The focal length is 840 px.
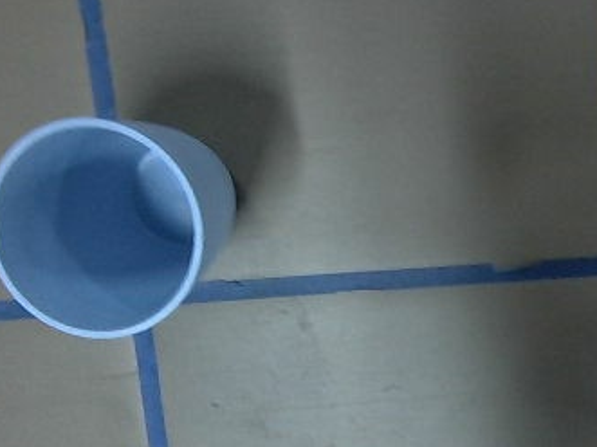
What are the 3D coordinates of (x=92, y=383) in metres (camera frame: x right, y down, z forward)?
(-0.102, 0.081, 0.436)

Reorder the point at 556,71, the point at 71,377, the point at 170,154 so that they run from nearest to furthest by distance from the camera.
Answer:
the point at 170,154
the point at 556,71
the point at 71,377

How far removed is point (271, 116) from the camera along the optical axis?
0.40 meters

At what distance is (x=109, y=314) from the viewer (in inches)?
13.31

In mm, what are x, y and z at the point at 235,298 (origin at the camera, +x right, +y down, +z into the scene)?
(-31, 37, 418)

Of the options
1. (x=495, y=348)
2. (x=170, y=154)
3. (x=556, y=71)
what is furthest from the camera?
(x=495, y=348)

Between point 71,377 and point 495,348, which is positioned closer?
point 495,348

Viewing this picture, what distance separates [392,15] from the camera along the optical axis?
384 millimetres

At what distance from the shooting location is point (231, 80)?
1.313 ft

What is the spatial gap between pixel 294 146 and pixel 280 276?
64 mm

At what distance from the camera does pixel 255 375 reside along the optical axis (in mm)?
422

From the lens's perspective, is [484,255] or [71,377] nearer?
[484,255]

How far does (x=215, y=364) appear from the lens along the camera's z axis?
0.42 meters

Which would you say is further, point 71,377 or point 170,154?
point 71,377

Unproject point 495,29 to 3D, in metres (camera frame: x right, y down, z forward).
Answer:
(0.090, -0.089, 0.378)

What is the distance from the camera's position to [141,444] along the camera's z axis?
437mm

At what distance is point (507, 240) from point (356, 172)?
0.08m

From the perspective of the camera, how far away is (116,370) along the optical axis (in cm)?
43.3

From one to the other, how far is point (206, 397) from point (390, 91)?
178mm

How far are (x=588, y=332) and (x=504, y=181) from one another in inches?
3.38

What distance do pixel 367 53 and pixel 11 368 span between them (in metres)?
0.24

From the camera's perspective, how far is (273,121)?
40.0 centimetres

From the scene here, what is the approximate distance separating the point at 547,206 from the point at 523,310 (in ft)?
0.17
